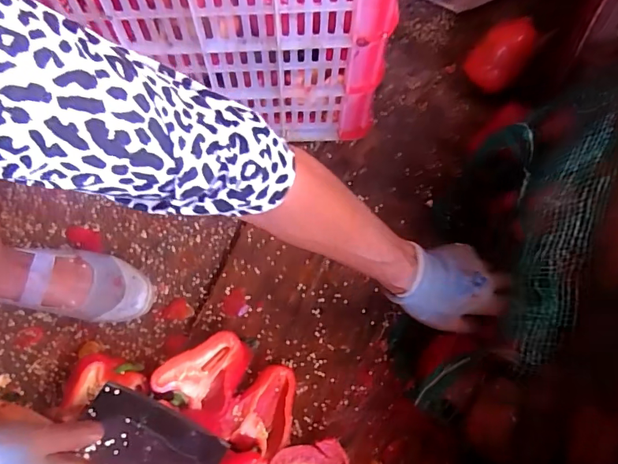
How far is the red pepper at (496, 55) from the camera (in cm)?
64.3
